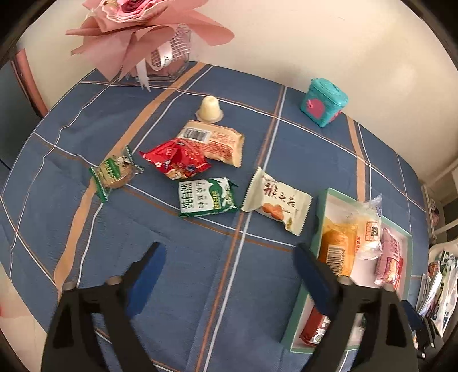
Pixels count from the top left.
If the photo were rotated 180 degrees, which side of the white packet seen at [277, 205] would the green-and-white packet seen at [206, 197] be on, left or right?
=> right
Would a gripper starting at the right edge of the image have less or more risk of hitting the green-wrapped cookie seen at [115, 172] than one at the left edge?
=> less
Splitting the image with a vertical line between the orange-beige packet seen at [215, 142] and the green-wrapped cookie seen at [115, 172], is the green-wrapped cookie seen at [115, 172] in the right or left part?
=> left
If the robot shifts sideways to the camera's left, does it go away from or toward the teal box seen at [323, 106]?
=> away from
